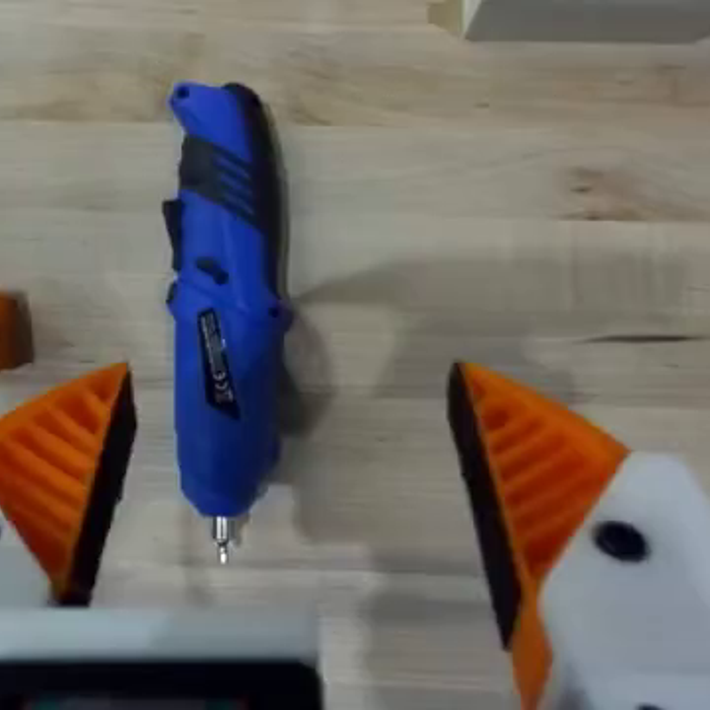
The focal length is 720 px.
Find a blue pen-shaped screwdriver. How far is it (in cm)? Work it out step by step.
Position in the image: (225, 296)
Endpoints: (223, 86), (233, 540)
Apparent size = sqrt((233 - 223)^2 + (540 - 86)^2) = 454 px
True size ≈ 21.9 cm
Depth = focal length * true size / apparent size = 720 * 21.9 / 454 = 34.7 cm
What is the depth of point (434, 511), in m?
0.36
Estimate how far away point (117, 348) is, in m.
0.37
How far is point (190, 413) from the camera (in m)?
0.33
